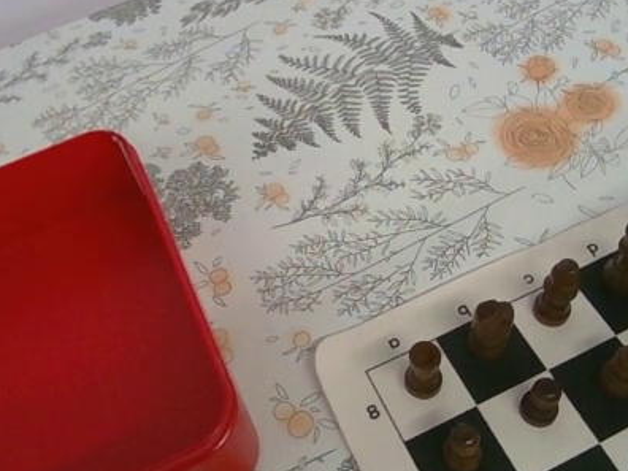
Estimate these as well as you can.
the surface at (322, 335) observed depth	34cm
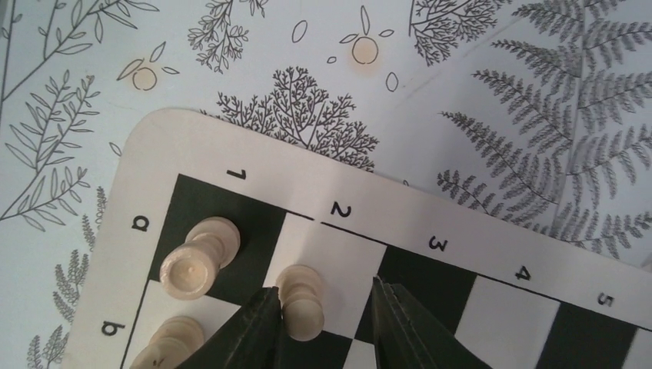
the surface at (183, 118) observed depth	11cm
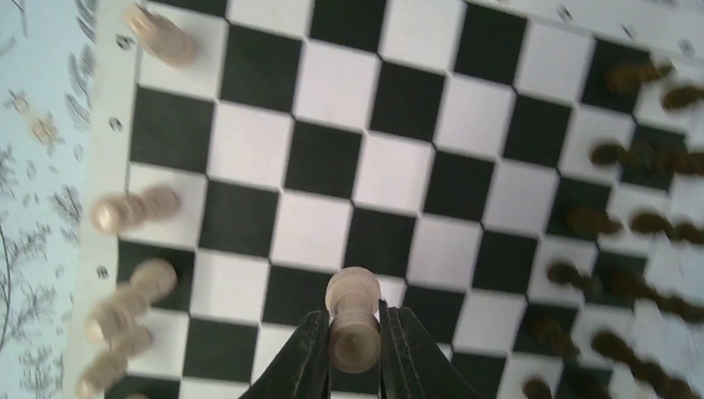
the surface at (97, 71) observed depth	16cm
